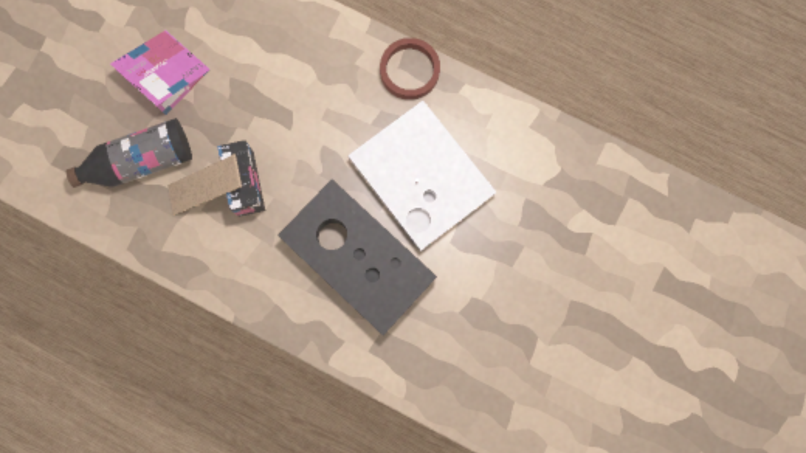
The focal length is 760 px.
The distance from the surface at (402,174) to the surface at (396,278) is 162mm.
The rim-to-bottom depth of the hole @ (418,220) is 16mm.
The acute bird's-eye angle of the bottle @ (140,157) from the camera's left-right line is 20°.
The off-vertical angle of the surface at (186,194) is 52°.
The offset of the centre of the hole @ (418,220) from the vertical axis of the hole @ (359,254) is 104mm.
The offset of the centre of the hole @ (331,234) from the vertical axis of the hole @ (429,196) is 160mm.
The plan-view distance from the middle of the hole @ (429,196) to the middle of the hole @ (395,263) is 117mm.
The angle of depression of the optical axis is 82°.
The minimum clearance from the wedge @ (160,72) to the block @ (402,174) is 269mm.
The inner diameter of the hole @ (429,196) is 21mm.
